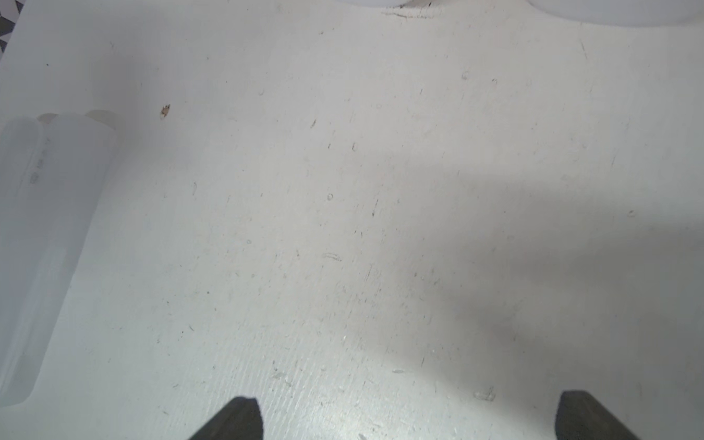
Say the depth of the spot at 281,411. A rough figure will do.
0.19 metres
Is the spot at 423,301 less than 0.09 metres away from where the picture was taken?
no
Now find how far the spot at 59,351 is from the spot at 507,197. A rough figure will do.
0.32 metres
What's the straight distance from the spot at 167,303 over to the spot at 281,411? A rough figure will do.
0.10 metres
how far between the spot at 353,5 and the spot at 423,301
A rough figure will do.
0.17 metres
